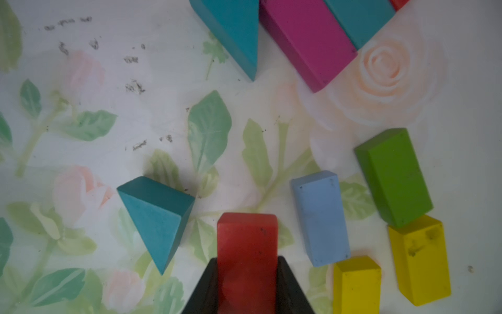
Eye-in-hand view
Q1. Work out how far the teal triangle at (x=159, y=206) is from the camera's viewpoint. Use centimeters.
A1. 10.5 centimeters, roughly.

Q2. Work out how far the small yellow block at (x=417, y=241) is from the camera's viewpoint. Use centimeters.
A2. 13.1 centimeters, roughly.

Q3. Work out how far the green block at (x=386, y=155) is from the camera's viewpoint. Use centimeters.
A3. 12.0 centimeters, roughly.

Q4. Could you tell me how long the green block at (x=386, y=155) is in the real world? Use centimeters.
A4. 6.4 centimeters or so.

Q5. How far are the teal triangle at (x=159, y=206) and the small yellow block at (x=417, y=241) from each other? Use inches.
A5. 7.2 inches

